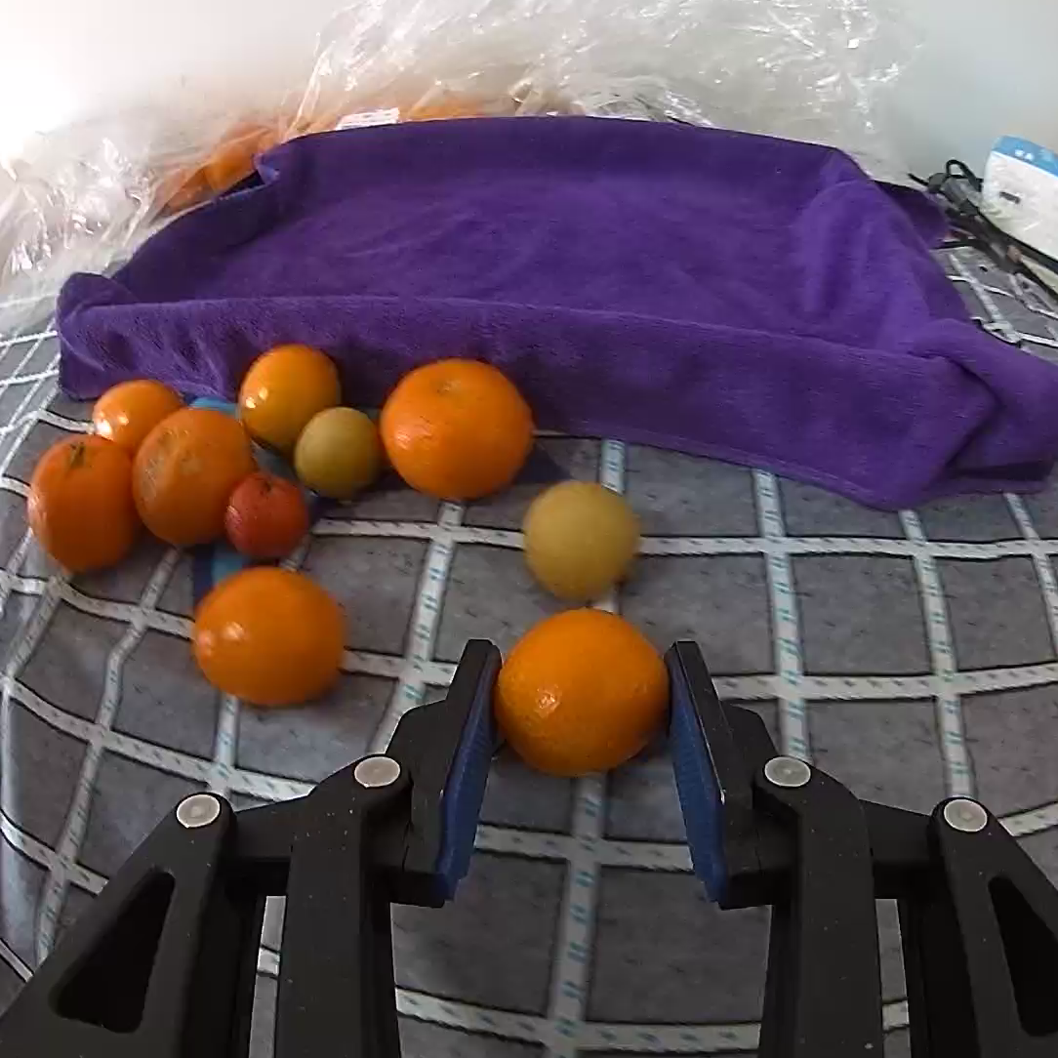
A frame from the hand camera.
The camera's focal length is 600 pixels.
Input: What is the depth of the fruit near (583, 684) relative to the purple towel near (708, 292), as seen from the camera: closer or farther?
Output: closer
Input: To reach the purple towel near (708, 292), which way would the smaller orange near (79, 490) need to slide across the image, right or left?
Output: right
Input: In camera-relative terms, what left/right, up/down and forward/back movement carries the purple towel near (708, 292) to the position of the smooth orange near (268, 631)? (in cm)
Output: left: 11.2 cm; down: 10.7 cm; back: 10.5 cm
Input: In the frame, is the fruit near (583, 684) to the right or to the left of the smooth orange near (268, 631)?
Output: right
Input: Toward the smaller orange near (79, 490): does the purple towel near (708, 292) go closer to the camera or farther from the camera?
Output: closer
Input: Quick check: is the fruit near (583, 684) less than 4.5 cm wide? True or false?
Output: true
Input: On the screen, to get to the purple towel near (708, 292), which vertical direction does the fruit near (583, 684) need to take?
Output: up
